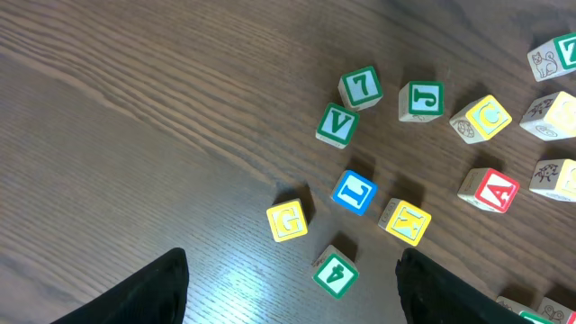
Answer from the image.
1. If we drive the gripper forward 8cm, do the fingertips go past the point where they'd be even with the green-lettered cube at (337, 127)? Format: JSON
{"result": false}
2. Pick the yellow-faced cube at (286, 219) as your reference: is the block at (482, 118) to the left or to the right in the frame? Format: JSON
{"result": "right"}
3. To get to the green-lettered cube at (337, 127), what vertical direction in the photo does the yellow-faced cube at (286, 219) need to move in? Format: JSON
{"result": "up"}
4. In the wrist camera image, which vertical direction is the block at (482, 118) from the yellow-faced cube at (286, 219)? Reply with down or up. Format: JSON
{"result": "up"}
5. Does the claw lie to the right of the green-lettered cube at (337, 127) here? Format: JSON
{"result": false}
